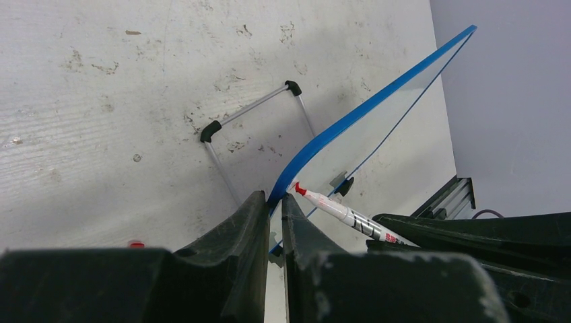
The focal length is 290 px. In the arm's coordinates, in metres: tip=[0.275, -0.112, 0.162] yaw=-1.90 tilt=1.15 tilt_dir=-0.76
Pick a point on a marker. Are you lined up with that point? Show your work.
Marker: pixel (347, 215)
Spot straight below the gripper: (164, 195)
Offset right in the image ≈ 0.051 m
Offset up in the image ≈ -0.011 m
Image right, in the arm's axes = (cos(yaw), sin(yaw)) = (cos(-1.90), sin(-1.90)) = (-0.323, -0.946)
Image up, in the arm's axes = (-sin(yaw), cos(yaw)) = (0.946, -0.323)
Move = offset right × image right + offset up × image up = 0.051 × (-0.323, -0.946) + (-0.011) × (0.946, -0.323) = (-0.027, -0.045) m
Target = tip + move = (0.275, -0.112) + (-0.027, -0.045) = (0.248, -0.157) m
Distance to move = √((-0.027)² + (-0.045)²) = 0.052 m
Lined up (within 0.02 m)? 0.052 ≥ 0.02, so no
